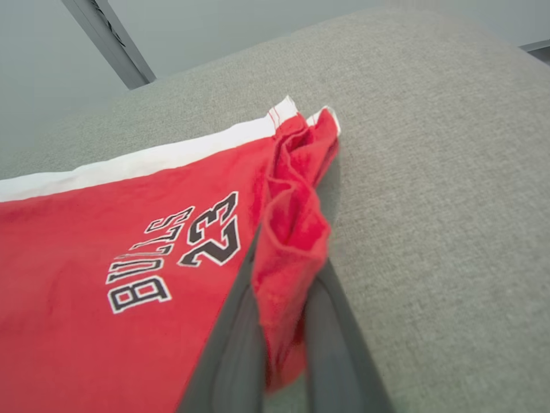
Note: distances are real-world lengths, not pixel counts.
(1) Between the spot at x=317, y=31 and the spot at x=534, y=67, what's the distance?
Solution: 18.7 centimeters.
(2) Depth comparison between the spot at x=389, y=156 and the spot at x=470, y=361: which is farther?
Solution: The spot at x=389, y=156.
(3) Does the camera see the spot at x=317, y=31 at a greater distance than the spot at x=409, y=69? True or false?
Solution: True.
